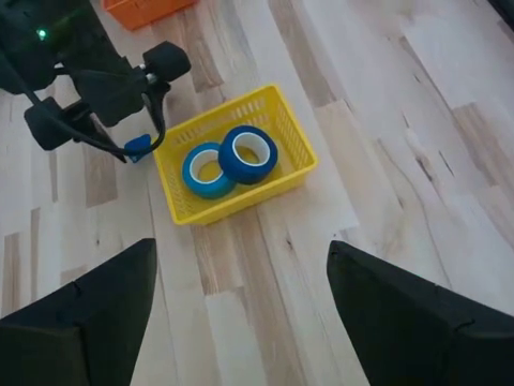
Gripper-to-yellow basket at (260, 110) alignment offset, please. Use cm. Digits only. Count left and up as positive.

[-4.7, +0.5]

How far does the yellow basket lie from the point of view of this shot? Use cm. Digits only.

39.7

